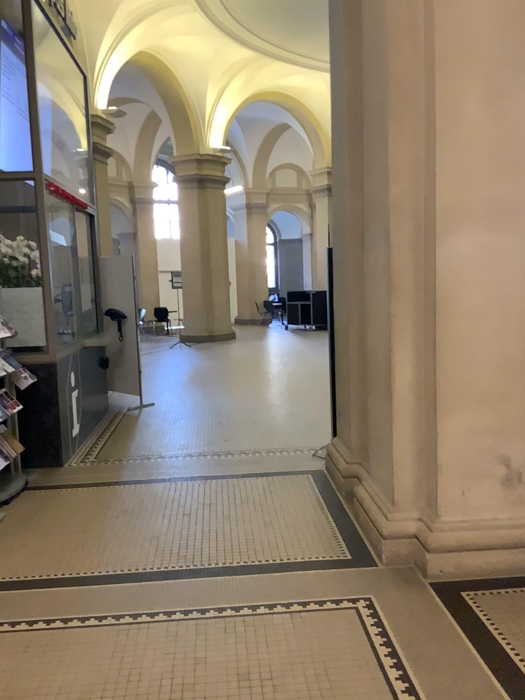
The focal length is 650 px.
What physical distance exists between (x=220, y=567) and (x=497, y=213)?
2.34 meters

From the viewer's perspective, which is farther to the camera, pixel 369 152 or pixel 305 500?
pixel 305 500

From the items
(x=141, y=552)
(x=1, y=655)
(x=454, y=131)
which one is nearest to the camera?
(x=1, y=655)

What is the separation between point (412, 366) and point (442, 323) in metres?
0.28

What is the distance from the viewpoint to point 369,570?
3.43 meters

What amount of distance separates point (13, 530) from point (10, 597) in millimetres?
887

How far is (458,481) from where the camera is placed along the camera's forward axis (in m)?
3.39

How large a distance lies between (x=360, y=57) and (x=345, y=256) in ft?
4.31

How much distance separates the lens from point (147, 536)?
3.93 meters

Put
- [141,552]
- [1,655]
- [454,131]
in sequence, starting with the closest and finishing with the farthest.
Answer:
[1,655]
[454,131]
[141,552]

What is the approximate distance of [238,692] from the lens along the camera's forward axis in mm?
2432

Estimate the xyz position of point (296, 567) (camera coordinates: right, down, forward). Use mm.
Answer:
(183, 1167, 3482)

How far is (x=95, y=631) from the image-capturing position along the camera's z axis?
290 centimetres

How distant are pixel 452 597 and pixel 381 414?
1076mm

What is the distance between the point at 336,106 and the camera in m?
4.09

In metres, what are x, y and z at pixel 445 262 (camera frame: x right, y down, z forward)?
(0.92, -0.44, 3.25)

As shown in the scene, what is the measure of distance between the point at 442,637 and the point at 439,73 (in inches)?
103

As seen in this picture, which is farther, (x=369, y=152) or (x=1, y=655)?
(x=369, y=152)

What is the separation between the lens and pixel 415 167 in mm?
3313

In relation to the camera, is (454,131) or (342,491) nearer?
(454,131)

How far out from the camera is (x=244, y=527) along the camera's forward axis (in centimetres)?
404

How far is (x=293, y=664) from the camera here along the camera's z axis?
8.51ft

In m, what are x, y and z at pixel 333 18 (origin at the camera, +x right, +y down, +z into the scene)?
(0.43, -2.02, 3.93)
